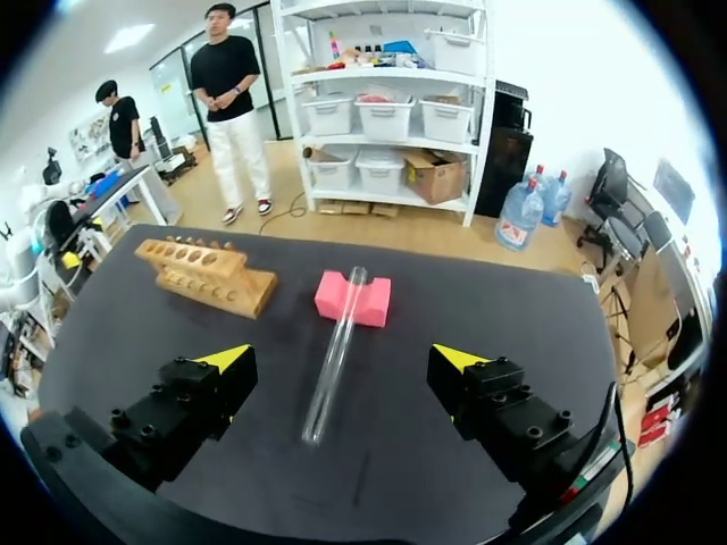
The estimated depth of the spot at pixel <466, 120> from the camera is 995 millimeters.
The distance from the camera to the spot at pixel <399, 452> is 173 millimeters.
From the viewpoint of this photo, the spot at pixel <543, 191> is 1279 millimeters away.
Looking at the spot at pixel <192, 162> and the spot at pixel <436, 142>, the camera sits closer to the spot at pixel <436, 142>.
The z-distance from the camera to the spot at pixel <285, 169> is 2377 millimeters.
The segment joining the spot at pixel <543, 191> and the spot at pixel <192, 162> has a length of 4403 millimeters.
